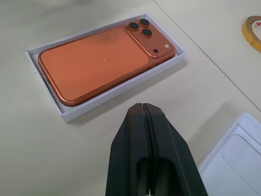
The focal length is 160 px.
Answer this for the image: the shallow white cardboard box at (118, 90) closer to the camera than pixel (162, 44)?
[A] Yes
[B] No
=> A
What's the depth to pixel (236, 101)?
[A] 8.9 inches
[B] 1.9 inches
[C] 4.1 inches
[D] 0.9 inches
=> A
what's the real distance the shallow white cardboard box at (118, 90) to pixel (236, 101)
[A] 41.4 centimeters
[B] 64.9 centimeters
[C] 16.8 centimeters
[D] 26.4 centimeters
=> C
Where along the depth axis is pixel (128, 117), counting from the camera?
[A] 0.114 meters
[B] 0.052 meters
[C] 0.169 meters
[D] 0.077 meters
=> D
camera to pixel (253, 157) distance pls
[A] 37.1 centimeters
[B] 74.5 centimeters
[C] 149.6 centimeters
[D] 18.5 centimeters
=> D
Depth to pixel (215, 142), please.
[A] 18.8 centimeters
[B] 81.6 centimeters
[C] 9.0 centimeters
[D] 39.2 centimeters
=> A
